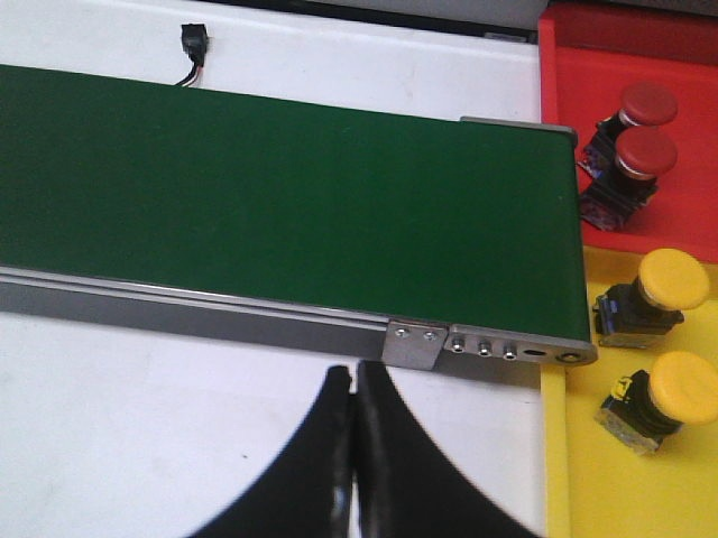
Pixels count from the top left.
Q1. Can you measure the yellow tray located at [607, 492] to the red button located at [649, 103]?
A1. Straight-line distance, the yellow tray located at [607, 492] to the red button located at [649, 103]: 0.253 m.

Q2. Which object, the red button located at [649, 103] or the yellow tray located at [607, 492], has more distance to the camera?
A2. Between the red button located at [649, 103] and the yellow tray located at [607, 492], the greater distance from the camera belongs to the red button.

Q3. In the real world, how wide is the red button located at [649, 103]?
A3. The physical width of the red button located at [649, 103] comes out to 0.036 m.

